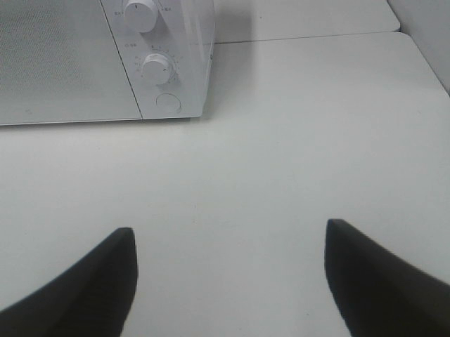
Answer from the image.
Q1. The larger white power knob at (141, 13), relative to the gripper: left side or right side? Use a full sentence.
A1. Relative to my fingers, the larger white power knob at (141, 13) is on my left.

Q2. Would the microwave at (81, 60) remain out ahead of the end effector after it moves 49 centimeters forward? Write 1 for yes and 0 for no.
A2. 0

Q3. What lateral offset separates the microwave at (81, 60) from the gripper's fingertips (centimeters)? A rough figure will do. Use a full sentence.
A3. Lining my fingers up with the microwave at (81, 60) takes a sideways move of 19 centimeters to the left.

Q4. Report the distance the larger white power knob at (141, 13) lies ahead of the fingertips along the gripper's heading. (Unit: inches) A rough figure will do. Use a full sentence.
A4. Projected onto the approach axis, the distance from the fingertips to the larger white power knob at (141, 13) comes to 13 inches.

